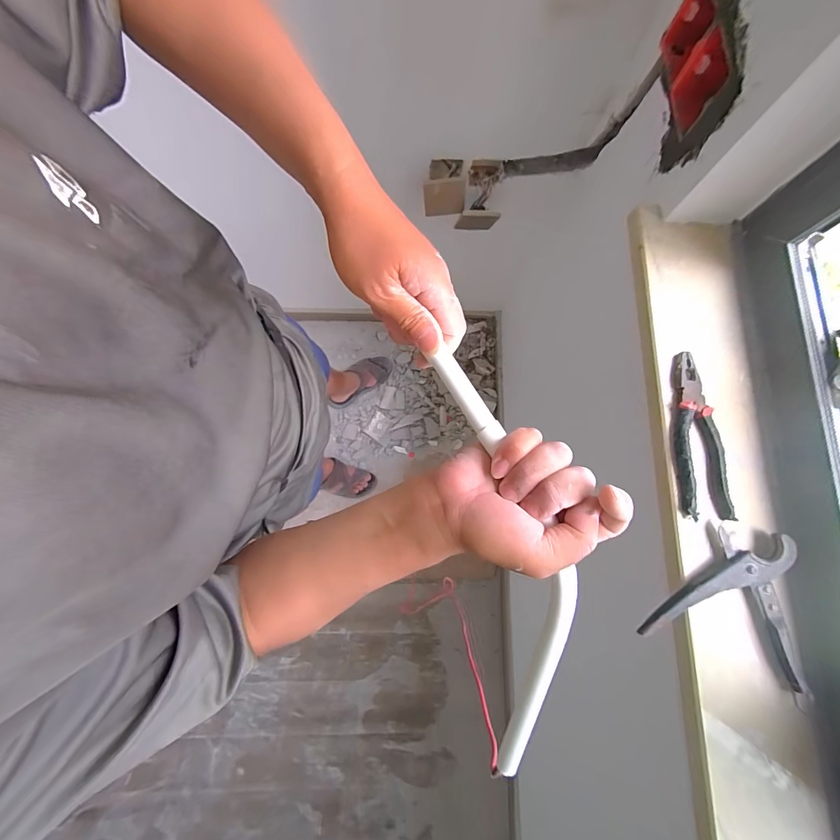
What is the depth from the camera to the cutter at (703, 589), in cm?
41.4
